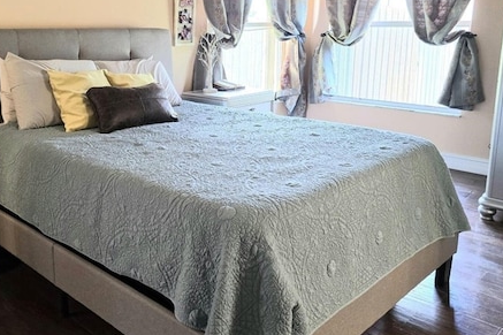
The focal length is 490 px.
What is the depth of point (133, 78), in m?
2.986
